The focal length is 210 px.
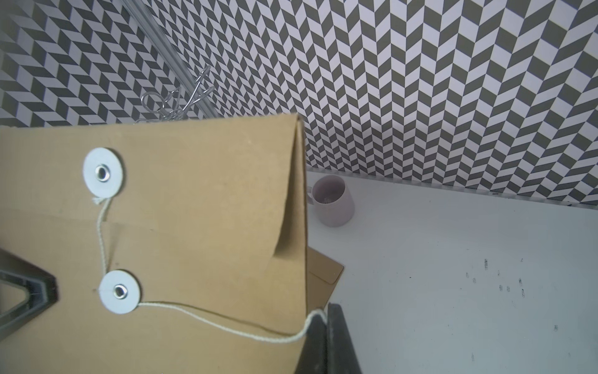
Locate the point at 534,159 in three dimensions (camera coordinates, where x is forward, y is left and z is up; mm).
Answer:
(381, -406, 63)

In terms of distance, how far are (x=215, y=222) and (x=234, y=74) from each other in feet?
2.006

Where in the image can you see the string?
[224,328]

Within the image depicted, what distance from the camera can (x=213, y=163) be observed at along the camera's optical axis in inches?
3.67

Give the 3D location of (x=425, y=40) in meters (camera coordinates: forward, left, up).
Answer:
(0.333, -0.178, 0.232)

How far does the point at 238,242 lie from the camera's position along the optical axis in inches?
3.79

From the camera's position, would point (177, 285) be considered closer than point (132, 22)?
Yes

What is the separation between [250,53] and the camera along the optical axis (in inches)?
20.01

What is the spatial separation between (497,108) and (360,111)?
24.6cm

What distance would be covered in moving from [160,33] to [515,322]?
0.995 meters

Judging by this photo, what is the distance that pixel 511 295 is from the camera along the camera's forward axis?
14.09 inches

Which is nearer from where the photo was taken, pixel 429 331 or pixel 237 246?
pixel 237 246

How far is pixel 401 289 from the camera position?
1.348ft

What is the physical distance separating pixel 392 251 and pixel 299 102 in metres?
0.413

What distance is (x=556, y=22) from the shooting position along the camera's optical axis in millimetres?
258

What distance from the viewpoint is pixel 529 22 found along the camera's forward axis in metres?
0.268

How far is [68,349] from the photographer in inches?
5.45

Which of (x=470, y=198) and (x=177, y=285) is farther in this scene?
(x=470, y=198)
